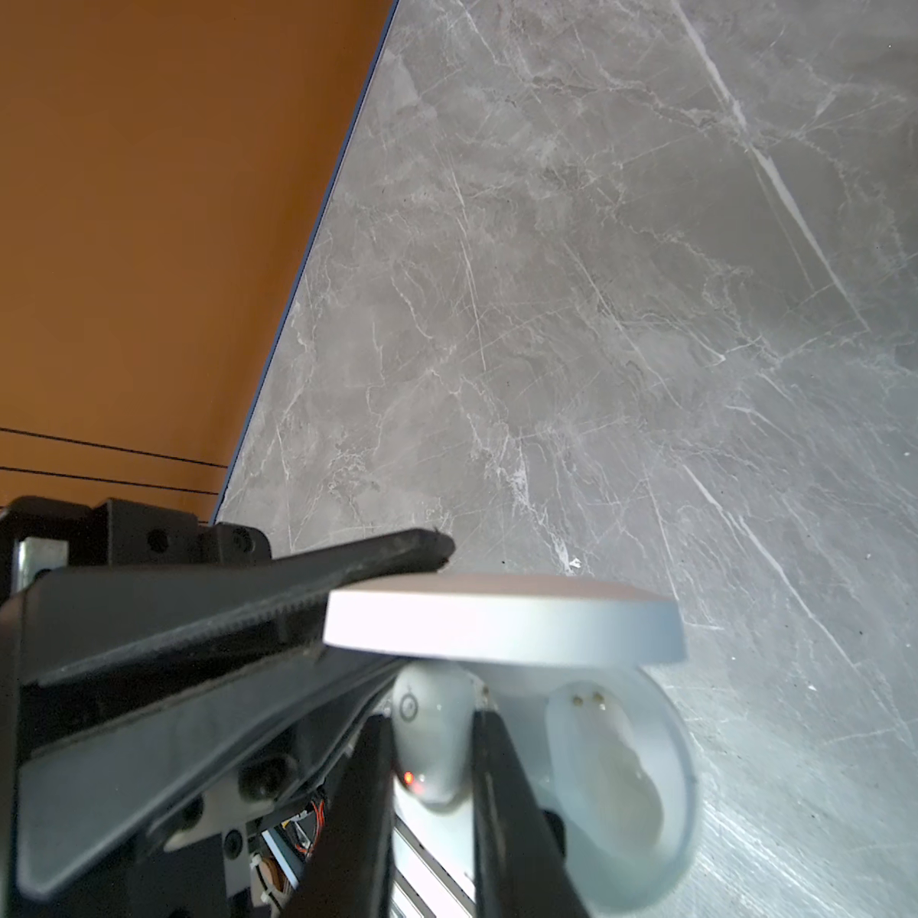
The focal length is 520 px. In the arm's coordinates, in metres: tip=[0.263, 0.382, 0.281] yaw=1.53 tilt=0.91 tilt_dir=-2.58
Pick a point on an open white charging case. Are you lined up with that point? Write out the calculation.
Open white charging case: pixel (632, 763)
Going straight down, the gripper lands at: (694, 628)
Error right in the picture ≈ 0.030 m (measured in the arm's xy plane; from this camera angle, the point appears left of the landing spot)
Error up in the picture ≈ -0.005 m
Picture right, in the arm's axes = (cos(yaw), sin(yaw)) = (cos(1.53), sin(1.53)) = (0.041, 0.999)
Picture up, in the arm's axes = (-sin(yaw), cos(yaw)) = (-0.999, 0.041)
Move = error right × picture right + error up × picture up = 0.030 × (0.041, 0.999) + (-0.005) × (-0.999, 0.041) = (0.006, 0.030) m
Goal = tip + move = (0.263, 0.382) + (0.006, 0.030) = (0.269, 0.412) m
Distance to move = √(0.006² + 0.030²) = 0.031 m
Lined up (within 0.02 m)? 0.031 ≥ 0.02, so no
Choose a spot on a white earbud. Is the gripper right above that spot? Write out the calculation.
White earbud: pixel (429, 716)
Going straight down, the gripper lands at: (694, 628)
Error right in the picture ≈ 0.007 m (measured in the arm's xy plane; from this camera angle, the point appears left of the landing spot)
Error up in the picture ≈ 0.006 m (measured in the arm's xy plane; from this camera angle, the point appears below the landing spot)
Picture right, in the arm's axes = (cos(yaw), sin(yaw)) = (cos(1.53), sin(1.53)) = (0.041, 0.999)
Picture up, in the arm's axes = (-sin(yaw), cos(yaw)) = (-0.999, 0.041)
Move = error right × picture right + error up × picture up = 0.007 × (0.041, 0.999) + 0.006 × (-0.999, 0.041) = (-0.006, 0.007) m
Goal = tip + move = (0.263, 0.382) + (-0.006, 0.007) = (0.257, 0.389) m
Distance to move = √((-0.006)² + 0.007²) = 0.009 m
Lined up (within 0.02 m)? 0.009 < 0.02, so yes
